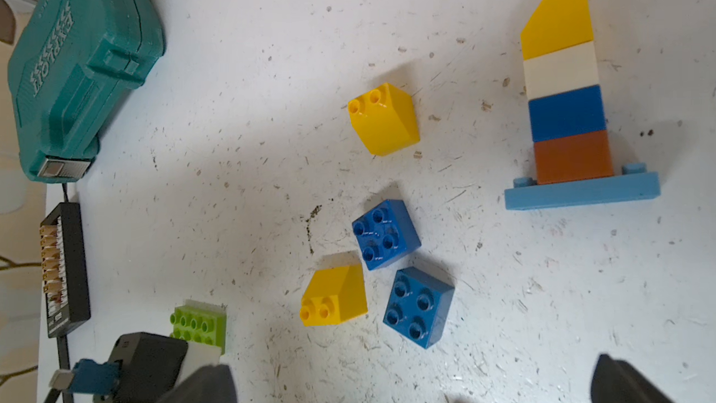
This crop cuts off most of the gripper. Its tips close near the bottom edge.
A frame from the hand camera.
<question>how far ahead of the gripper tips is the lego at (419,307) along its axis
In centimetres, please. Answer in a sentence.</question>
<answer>Looking down the gripper's axis, the fingertips are behind the lego at (419,307) by 10 cm.</answer>
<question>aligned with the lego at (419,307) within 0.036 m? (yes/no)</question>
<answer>no</answer>
